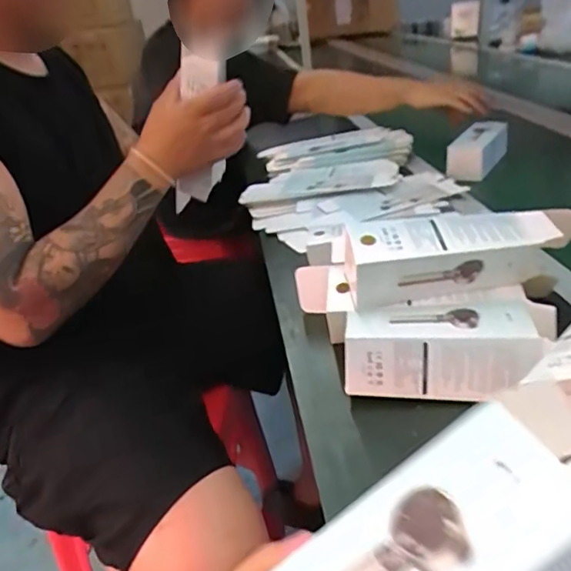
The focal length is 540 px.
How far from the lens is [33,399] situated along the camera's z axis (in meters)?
0.736

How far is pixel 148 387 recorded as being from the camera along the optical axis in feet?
2.604

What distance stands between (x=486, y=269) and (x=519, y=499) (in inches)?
13.02

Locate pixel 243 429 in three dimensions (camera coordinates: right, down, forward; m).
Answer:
(-0.075, 0.257, 0.965)

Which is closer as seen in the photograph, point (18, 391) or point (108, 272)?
point (108, 272)

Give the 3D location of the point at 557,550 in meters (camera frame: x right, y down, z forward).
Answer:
(0.098, 0.095, 0.194)

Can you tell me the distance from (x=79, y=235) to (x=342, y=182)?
0.510 metres

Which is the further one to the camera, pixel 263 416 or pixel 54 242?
pixel 263 416

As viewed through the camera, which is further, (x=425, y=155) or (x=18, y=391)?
(x=425, y=155)

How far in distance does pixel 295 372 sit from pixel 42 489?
1.133 ft

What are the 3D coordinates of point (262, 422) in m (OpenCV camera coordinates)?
(-0.042, 0.253, 1.000)

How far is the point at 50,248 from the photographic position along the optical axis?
619 millimetres

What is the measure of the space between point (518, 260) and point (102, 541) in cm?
53.7

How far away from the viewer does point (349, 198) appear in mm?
920

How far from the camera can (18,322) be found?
0.620 meters

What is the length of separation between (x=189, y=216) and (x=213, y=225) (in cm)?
7.5

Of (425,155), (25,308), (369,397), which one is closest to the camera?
(369,397)

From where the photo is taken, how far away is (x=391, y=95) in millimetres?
1407

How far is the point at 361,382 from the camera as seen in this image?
0.484m

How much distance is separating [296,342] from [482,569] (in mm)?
418

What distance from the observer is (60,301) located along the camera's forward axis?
627mm

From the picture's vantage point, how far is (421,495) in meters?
0.225

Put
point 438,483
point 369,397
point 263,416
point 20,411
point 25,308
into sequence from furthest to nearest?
point 263,416 → point 20,411 → point 25,308 → point 369,397 → point 438,483
